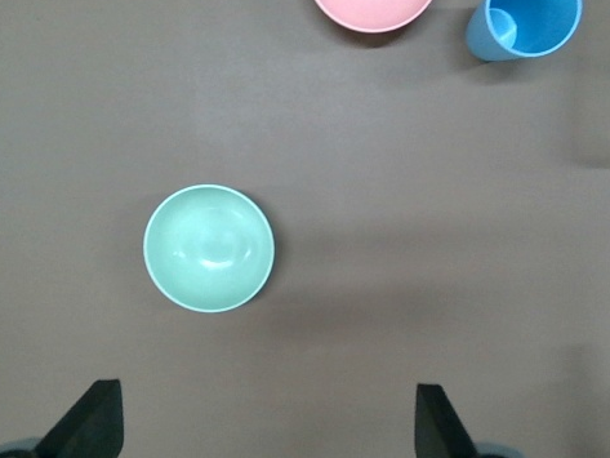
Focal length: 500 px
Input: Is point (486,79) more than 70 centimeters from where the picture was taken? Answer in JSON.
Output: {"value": false}
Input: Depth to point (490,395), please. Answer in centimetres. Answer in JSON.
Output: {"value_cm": 59.6}
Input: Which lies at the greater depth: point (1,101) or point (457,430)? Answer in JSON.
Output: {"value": "point (1,101)"}
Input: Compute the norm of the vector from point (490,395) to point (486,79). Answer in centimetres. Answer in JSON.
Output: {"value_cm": 36.6}
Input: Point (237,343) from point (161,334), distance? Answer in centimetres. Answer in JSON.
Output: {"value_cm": 9.1}
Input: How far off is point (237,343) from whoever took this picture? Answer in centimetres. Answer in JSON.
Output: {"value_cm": 59.3}
